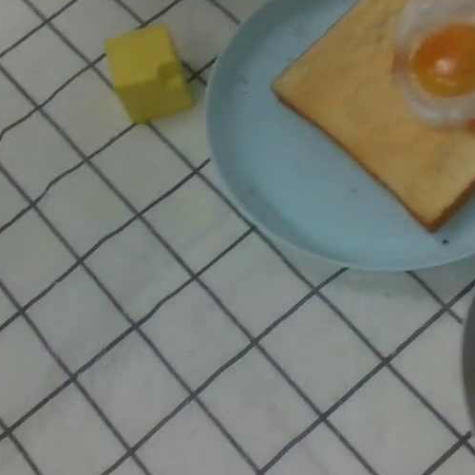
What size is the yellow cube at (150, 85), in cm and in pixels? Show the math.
Physical span ≈ 4.7 cm
Edges: (134, 30), (160, 117)
Apparent span = √((160 − 134)² + (117 − 30)²) = 91 px
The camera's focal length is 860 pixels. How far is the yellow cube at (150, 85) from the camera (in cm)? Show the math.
Distance from the camera = focal length × physical span ÷ apparent span = 860 × 4.7 ÷ 91 = 44.4 cm
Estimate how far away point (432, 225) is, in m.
0.41
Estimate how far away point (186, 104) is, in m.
0.47
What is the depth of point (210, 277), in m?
0.43
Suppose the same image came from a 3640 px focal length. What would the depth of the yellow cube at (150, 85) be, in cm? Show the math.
Distance from the camera = focal length × physical span ÷ apparent span = 3640 × 4.7 ÷ 91 = 188.0 cm
